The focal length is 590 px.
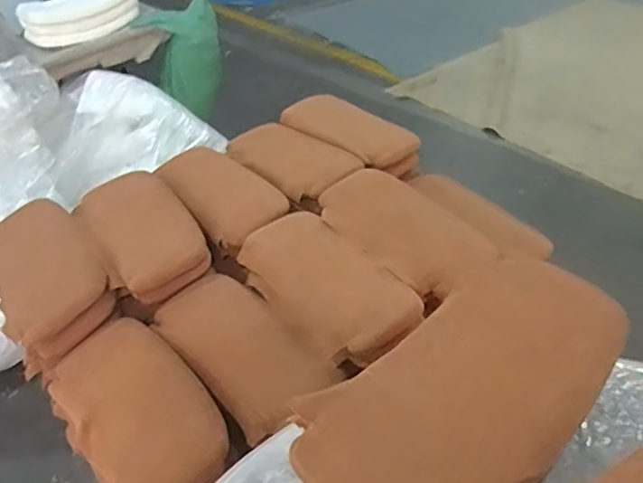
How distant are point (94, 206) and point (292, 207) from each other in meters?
0.509

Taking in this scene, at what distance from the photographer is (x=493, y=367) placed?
0.703 meters

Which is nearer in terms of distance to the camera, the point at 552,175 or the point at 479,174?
the point at 552,175

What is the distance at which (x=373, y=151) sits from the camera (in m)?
1.666

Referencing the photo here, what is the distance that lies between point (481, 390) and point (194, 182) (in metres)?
1.091

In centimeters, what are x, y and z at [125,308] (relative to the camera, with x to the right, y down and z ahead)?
(-43.6, 15.0, 132.3)

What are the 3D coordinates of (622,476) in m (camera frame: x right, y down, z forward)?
(0.277, 0.216, 0.546)

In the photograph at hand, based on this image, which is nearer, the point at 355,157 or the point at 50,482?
the point at 355,157

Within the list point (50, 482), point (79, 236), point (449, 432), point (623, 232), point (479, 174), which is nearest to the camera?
point (449, 432)

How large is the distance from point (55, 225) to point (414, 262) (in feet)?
2.918

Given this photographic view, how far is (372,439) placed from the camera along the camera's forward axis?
676mm

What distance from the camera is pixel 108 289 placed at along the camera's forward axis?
1296mm

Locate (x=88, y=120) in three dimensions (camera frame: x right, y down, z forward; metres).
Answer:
(-0.868, -0.450, 2.214)

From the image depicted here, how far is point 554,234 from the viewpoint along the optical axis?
2214 millimetres

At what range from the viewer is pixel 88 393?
3.988 feet

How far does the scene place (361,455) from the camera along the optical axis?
0.670 m

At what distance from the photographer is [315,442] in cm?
69.3

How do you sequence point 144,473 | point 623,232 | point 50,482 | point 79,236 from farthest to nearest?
point 623,232 > point 50,482 > point 79,236 > point 144,473

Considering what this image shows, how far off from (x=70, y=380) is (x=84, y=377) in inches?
1.39

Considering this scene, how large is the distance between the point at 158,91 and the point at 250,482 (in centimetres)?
189.0

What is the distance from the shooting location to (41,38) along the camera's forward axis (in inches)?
99.29

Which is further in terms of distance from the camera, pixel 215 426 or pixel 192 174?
pixel 192 174

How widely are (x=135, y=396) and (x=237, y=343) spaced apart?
22.7 centimetres
